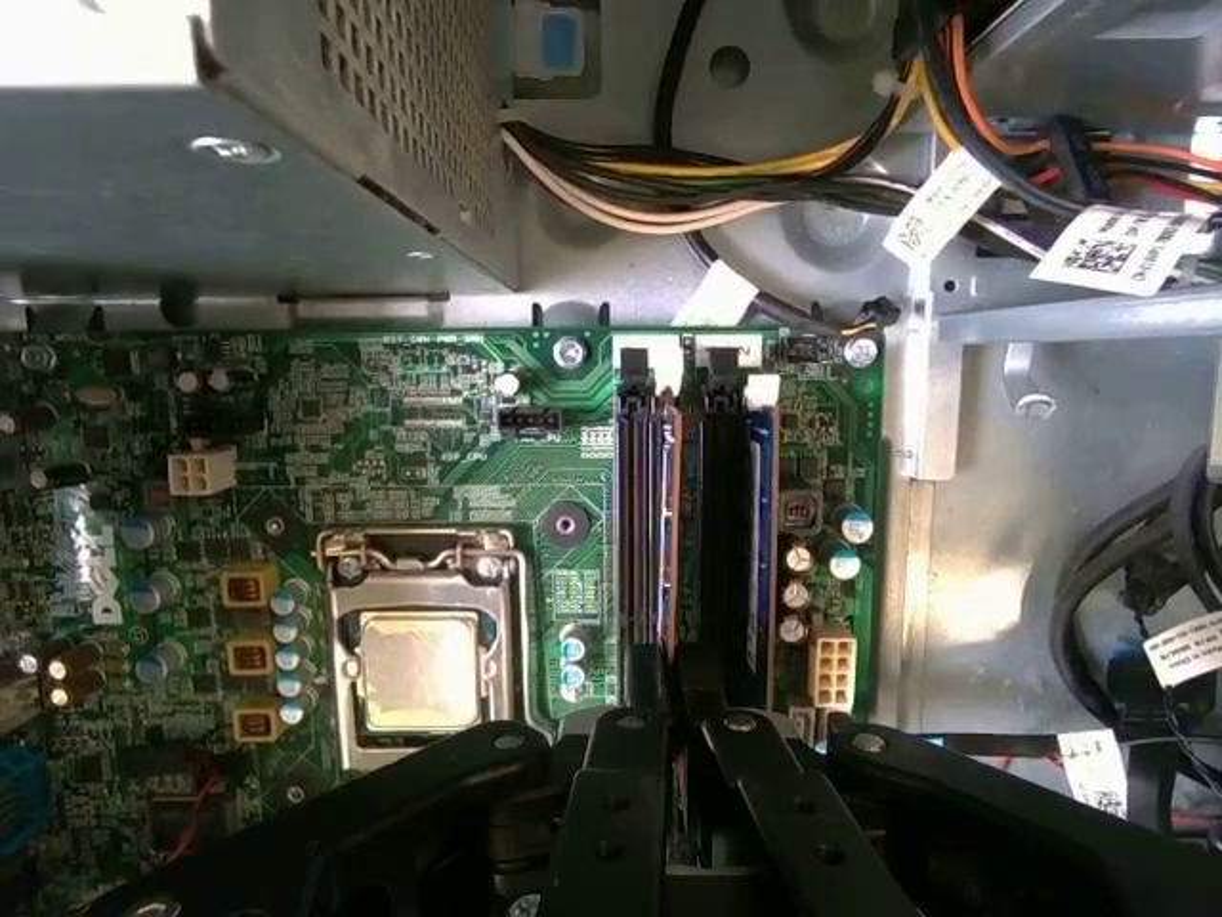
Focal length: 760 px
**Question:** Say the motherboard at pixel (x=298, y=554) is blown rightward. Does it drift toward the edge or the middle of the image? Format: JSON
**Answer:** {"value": "the middle"}

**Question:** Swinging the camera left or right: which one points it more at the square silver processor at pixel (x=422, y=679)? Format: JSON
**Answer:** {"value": "left"}

